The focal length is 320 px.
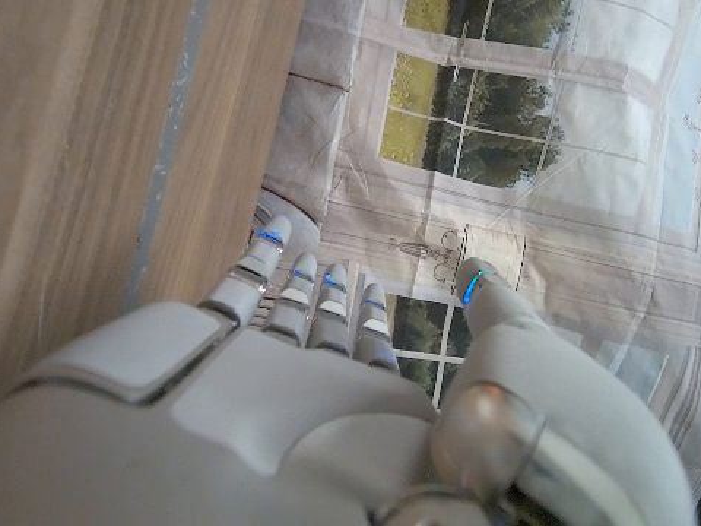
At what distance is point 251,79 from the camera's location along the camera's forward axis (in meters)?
0.349

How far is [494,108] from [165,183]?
0.472 m

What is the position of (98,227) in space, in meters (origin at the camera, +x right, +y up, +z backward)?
(-0.130, 0.017, -0.178)

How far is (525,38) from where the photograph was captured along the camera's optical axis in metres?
0.481

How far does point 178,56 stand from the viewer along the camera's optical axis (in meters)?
0.215

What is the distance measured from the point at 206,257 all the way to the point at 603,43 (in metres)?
0.609

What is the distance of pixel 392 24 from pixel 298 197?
0.284m

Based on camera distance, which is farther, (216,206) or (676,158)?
(676,158)

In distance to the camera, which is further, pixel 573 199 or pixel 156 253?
pixel 573 199

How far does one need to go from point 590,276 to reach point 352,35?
51.3 centimetres

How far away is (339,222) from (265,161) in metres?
0.134

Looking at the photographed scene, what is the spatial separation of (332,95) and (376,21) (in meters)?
0.126

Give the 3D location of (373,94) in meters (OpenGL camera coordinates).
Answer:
(0.037, 0.238, -0.503)

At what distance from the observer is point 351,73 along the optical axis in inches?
19.69

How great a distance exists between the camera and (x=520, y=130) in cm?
49.5

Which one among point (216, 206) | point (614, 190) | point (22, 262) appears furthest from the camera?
point (614, 190)

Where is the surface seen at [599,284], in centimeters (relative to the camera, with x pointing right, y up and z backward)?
(40.8, -3.2, -50.3)

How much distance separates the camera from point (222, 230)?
36.5 centimetres

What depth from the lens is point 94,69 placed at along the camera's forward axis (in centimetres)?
15.4

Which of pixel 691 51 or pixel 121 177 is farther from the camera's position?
pixel 691 51

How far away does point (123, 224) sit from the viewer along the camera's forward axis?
0.648ft

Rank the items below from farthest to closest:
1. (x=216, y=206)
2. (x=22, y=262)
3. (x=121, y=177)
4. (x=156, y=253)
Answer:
(x=216, y=206) → (x=156, y=253) → (x=121, y=177) → (x=22, y=262)

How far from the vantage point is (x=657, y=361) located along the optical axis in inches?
20.01
